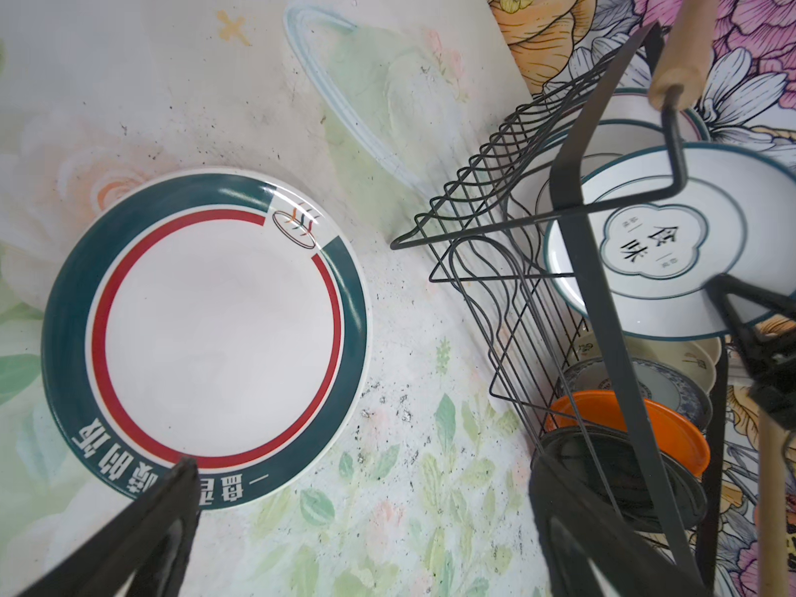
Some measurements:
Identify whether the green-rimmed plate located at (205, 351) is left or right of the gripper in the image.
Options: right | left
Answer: left
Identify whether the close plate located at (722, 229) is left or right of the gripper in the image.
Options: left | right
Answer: right
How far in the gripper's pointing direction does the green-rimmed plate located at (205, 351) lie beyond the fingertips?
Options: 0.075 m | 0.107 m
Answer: 0.107 m
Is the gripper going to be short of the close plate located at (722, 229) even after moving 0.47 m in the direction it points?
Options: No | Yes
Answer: No
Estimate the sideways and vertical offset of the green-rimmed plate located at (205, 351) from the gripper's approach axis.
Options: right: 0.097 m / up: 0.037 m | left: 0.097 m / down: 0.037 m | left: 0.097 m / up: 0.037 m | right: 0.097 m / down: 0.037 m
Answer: left: 0.097 m / down: 0.037 m
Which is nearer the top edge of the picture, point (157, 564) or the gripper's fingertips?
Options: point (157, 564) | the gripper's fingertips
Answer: the gripper's fingertips
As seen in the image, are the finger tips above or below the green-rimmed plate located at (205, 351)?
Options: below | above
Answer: below
